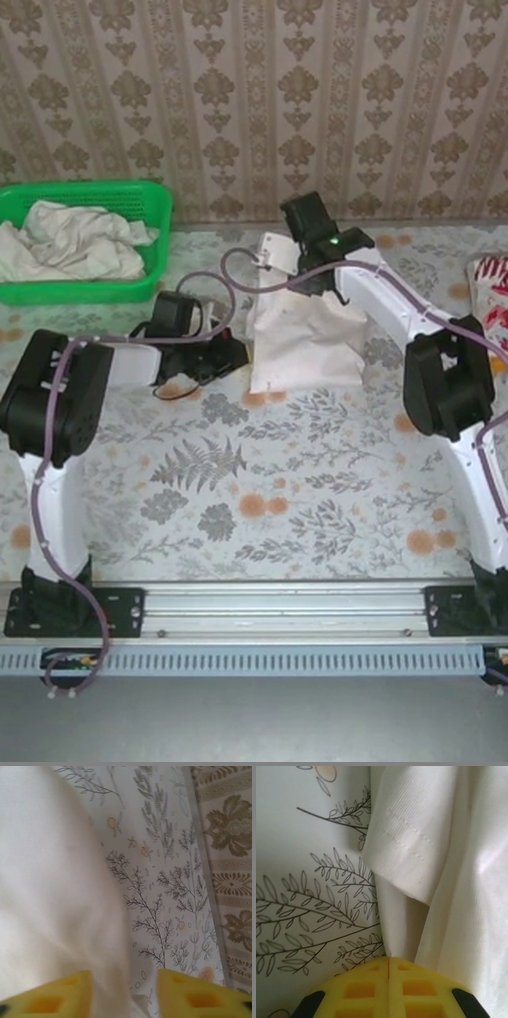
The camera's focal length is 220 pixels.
The t-shirt seen at [16, 876]: how do the jaws need to move on all three axes to get there? In mm, please.
You'd move 71 mm left, 25 mm up and 65 mm forward.
